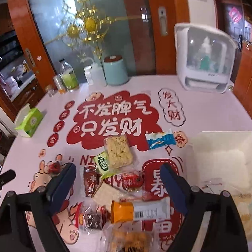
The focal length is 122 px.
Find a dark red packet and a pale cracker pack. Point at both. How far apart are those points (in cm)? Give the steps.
Dark red packet: at (89, 180), depth: about 27.6 cm
Pale cracker pack: at (119, 150), depth: about 29.5 cm
Gap in the image plane: about 10.5 cm
Depth gap = 29.5 - 27.6 = 1.9 cm
Straight-line distance = sqrt(gap in the image plane^2 + depth gap^2) = sqrt(10.5^2 + 1.9^2) = 10.7 cm
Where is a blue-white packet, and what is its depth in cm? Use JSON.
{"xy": [160, 140], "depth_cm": 30.7}
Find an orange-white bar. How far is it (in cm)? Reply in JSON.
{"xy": [137, 211], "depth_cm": 19.8}
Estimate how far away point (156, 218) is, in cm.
19.8
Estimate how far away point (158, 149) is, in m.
0.312
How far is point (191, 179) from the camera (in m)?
0.236
